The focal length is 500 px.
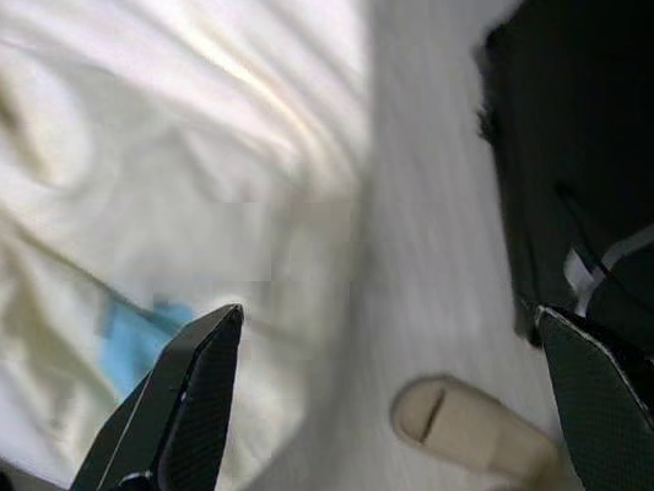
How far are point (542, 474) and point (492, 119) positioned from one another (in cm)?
54.2

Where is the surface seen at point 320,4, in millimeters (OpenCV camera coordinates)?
(-3, -117, 242)

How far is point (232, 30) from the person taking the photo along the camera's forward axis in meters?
0.229

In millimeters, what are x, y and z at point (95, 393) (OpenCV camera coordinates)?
(-89, 57, 192)

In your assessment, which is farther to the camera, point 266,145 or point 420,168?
point 420,168

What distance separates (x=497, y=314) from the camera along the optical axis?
74.7 centimetres

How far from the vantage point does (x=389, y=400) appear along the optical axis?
69.7 centimetres

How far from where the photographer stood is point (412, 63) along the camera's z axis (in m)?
0.820

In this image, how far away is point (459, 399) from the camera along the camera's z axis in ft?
2.215

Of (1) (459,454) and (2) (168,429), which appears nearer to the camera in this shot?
(2) (168,429)

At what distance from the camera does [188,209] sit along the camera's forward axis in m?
0.212

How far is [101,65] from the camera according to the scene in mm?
203

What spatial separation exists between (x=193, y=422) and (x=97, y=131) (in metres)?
0.150

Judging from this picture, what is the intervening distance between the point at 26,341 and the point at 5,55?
0.343 ft

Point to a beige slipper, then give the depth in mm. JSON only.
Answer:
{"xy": [474, 427], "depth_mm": 667}

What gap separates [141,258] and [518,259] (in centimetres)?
64.3

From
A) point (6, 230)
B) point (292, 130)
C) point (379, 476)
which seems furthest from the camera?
point (379, 476)

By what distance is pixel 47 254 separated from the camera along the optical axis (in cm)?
17.6
